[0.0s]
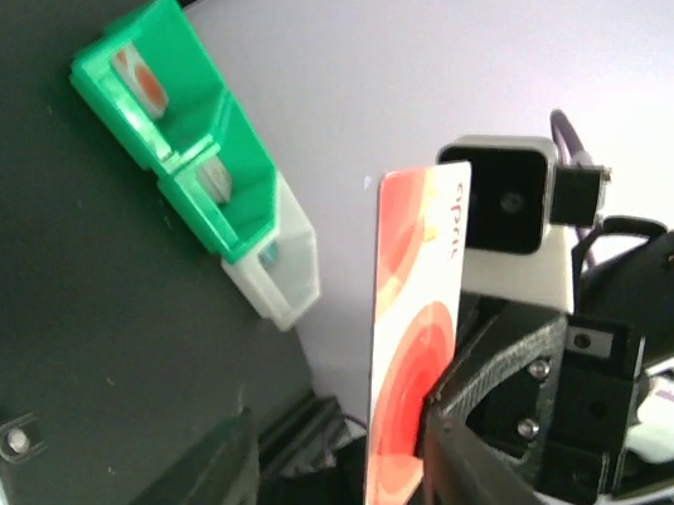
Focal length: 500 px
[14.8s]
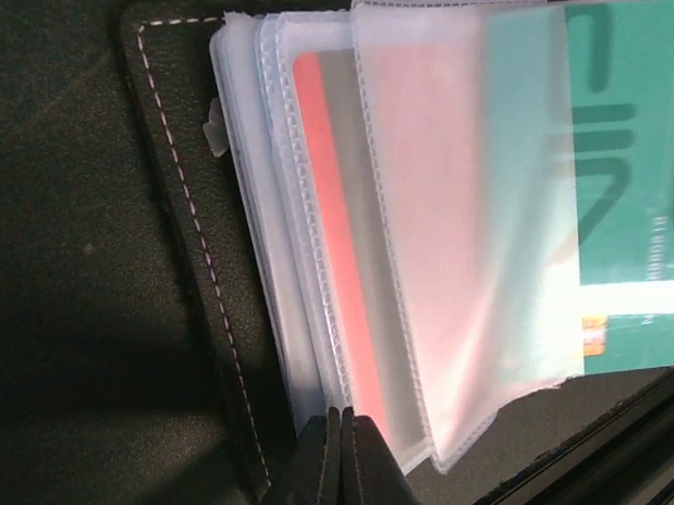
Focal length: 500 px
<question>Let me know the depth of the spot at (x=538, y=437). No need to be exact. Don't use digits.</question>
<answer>fifteen centimetres</answer>
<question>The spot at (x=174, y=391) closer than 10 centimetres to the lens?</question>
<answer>yep</answer>
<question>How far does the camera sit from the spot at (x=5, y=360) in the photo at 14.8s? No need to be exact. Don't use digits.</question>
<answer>seven centimetres</answer>
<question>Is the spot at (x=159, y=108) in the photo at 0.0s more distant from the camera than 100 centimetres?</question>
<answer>nope</answer>
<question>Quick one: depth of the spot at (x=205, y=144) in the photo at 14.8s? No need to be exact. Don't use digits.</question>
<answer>eight centimetres</answer>
